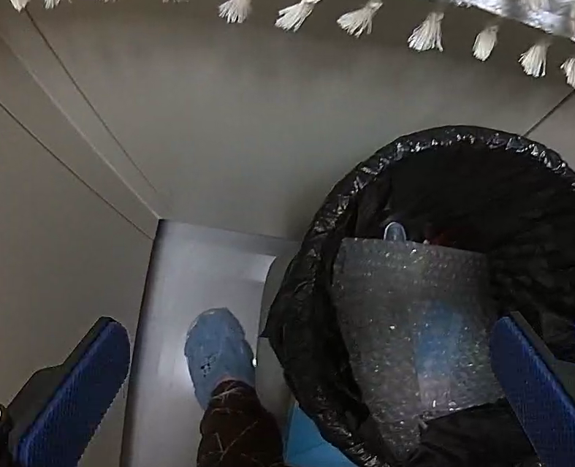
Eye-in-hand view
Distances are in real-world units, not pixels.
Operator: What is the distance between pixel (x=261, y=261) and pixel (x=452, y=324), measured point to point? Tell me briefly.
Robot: Straight-line distance, pixel (x=261, y=261) to pixel (x=452, y=324): 52.4 cm.
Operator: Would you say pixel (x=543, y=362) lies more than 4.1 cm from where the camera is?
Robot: Yes.
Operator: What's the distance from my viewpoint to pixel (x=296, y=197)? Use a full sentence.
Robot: From where the picture was taken, pixel (x=296, y=197) is about 59.5 cm away.
